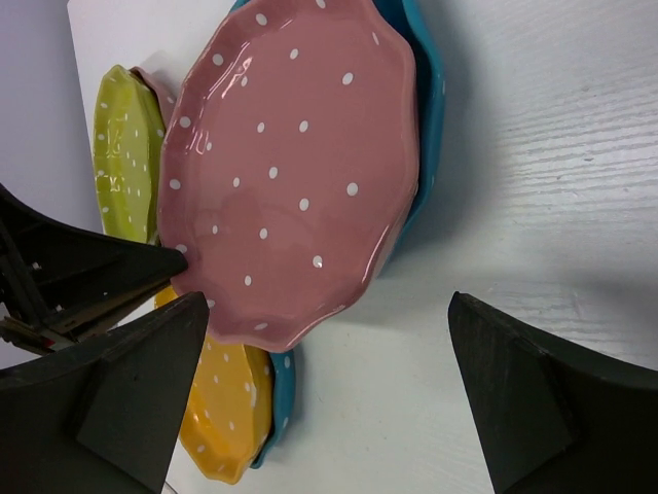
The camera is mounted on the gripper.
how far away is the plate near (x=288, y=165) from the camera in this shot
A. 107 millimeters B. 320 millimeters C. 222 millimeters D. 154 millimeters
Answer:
C
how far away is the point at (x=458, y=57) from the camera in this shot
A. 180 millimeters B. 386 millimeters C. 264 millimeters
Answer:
A
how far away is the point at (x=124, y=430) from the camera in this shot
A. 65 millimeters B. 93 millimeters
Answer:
B
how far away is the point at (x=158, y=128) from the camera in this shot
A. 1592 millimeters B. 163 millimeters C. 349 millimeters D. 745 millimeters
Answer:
C
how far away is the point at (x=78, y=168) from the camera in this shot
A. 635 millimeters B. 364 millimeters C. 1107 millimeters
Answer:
A
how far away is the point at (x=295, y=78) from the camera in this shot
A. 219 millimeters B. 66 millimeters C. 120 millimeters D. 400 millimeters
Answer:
A
